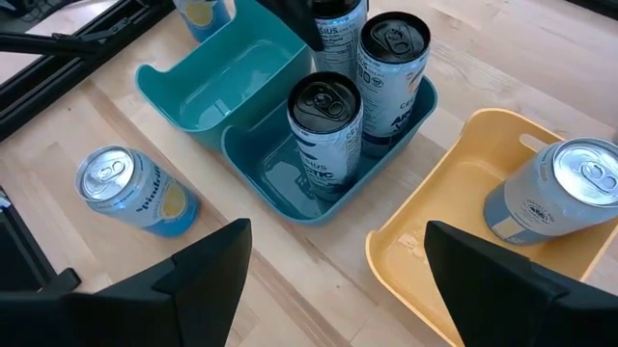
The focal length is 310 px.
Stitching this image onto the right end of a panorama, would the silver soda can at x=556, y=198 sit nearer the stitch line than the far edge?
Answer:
no
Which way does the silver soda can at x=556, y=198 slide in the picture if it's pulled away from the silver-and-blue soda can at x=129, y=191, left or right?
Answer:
right
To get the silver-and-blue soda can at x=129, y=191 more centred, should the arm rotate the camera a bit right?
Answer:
no
